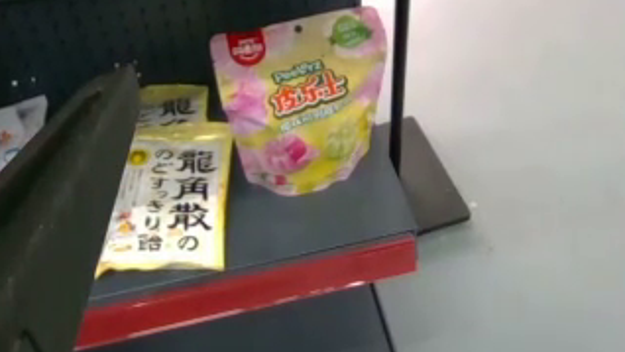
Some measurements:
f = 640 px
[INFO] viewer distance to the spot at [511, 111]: 157.7 centimeters
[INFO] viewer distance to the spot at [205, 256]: 67.6 centimeters
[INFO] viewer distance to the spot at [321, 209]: 73.2 centimeters
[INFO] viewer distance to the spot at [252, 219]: 72.2 centimeters
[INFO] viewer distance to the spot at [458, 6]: 182.7 centimeters
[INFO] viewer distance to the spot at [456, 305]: 125.3 centimeters
